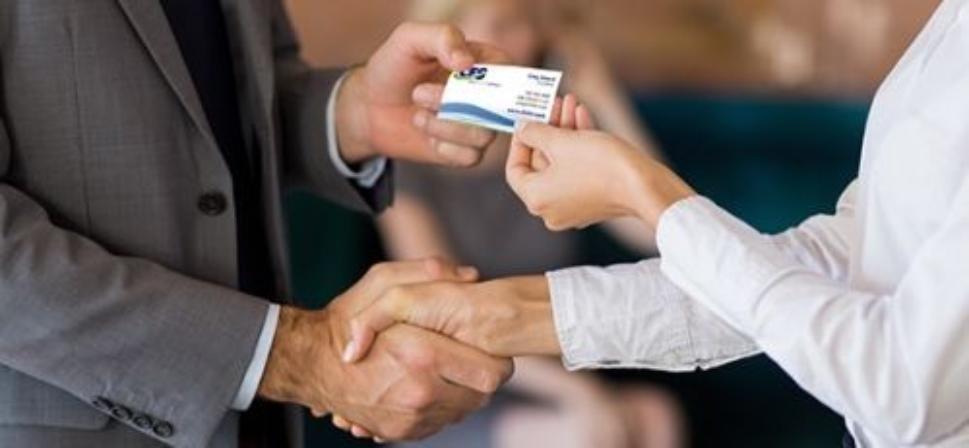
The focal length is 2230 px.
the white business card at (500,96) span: 0.08 metres
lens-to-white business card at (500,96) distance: 1.61 metres
